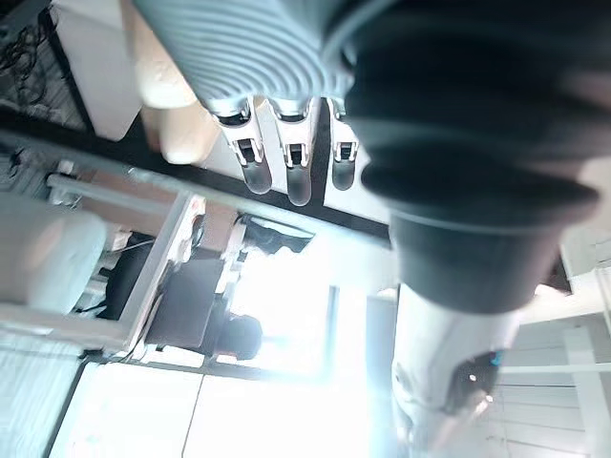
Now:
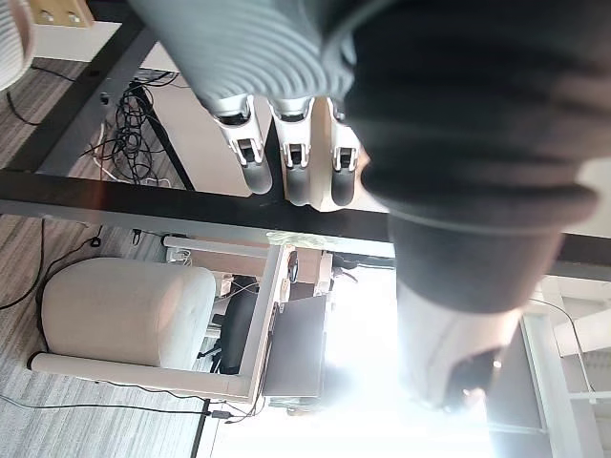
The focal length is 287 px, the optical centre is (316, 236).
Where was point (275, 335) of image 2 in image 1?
[166, 291]
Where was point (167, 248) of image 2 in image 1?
[51, 188]
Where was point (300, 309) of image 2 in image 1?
[196, 269]
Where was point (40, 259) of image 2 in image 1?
out of view
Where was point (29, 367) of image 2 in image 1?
out of view
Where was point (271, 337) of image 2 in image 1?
[161, 291]
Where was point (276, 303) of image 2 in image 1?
[171, 261]
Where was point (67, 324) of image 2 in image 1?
out of view
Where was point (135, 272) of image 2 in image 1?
[7, 205]
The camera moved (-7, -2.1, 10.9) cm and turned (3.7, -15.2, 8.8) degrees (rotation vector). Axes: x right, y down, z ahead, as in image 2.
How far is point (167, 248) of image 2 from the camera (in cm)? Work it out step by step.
Same point in image 1: (51, 188)
Lens distortion: small
With the camera's turn undone = (51, 188) rotated by (-3.7, 15.2, -8.8) degrees = (165, 242)
Shift in y = 242 - 248 = -6 px, too small to triangulate
Depth by eye ≈ 136.4 cm
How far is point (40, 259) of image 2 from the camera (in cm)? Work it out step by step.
Same point in image 1: out of view, so can't triangulate
Depth by eye ≈ 79.4 cm
